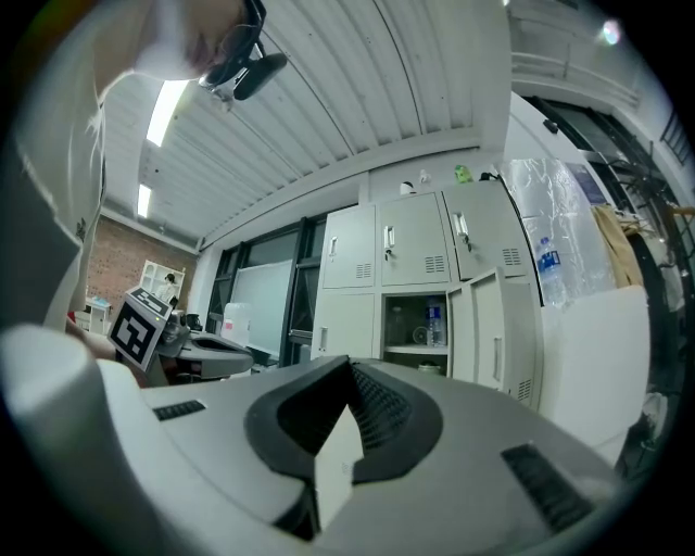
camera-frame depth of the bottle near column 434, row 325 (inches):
24.4
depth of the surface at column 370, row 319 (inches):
24.6
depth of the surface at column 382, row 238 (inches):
27.8
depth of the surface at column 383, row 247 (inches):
27.3
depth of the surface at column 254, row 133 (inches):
48.0
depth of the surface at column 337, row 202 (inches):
73.4
